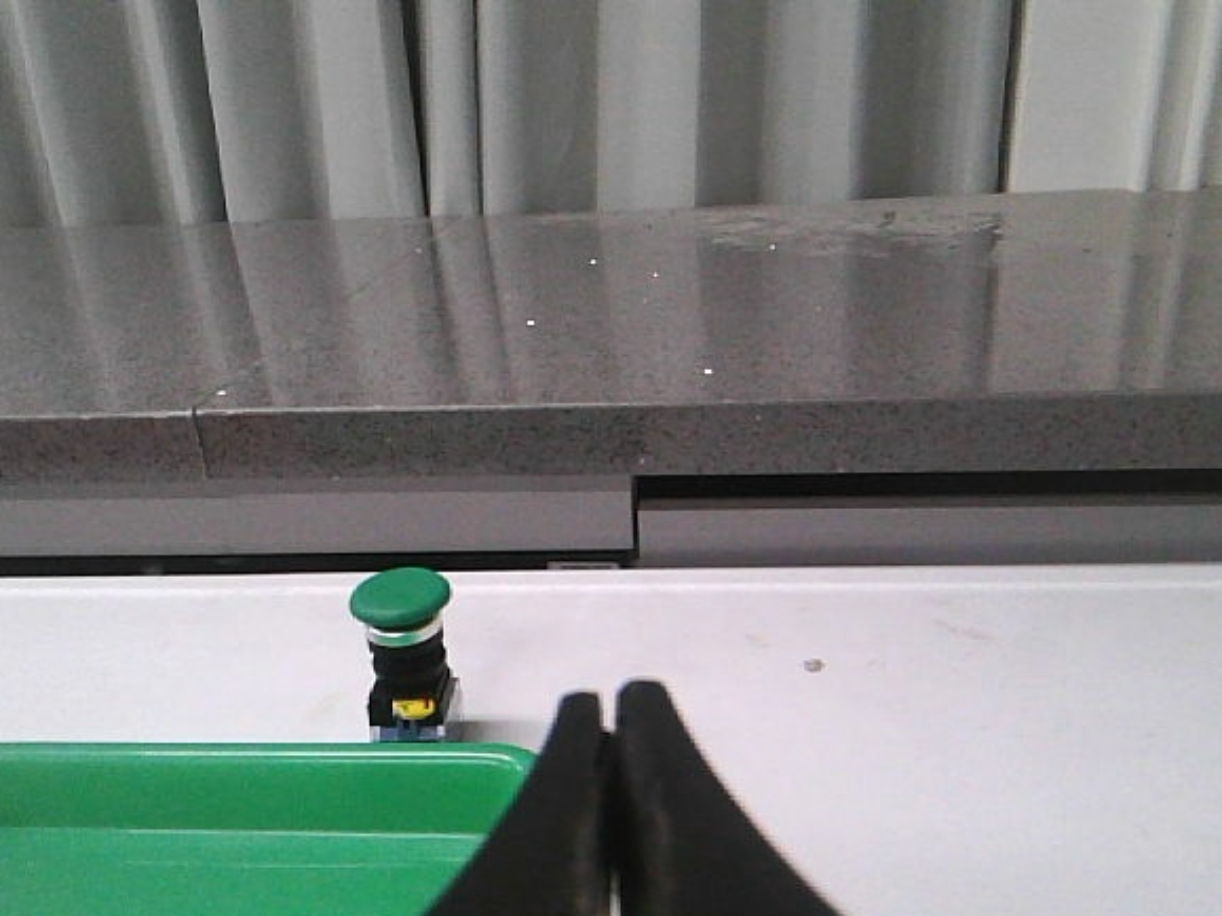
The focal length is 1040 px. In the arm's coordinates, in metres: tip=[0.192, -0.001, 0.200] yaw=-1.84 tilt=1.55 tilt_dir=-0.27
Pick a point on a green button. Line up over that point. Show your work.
Green button: pixel (404, 653)
Where the gripper would land: below the picture
Gap right in the picture: about -0.086 m
Gap up in the picture: about 0.246 m
Picture right, in the arm's axes = (cos(yaw), sin(yaw)) = (cos(-1.84), sin(-1.84)) = (-0.266, -0.964)
Picture up, in the arm's axes = (-sin(yaw), cos(yaw)) = (0.964, -0.266)
Move = gap right * picture right + gap up * picture up = -0.086 * (-0.266, -0.964) + 0.246 * (0.964, -0.266) = (0.260, 0.017) m
Target = tip + move = (0.192, -0.001) + (0.260, 0.017) = (0.452, 0.016) m
Distance to move = sqrt(0.260^2 + 0.017^2) = 0.261 m
Lined up to begin with (within 0.02 m)? 0.261 >= 0.02, so no
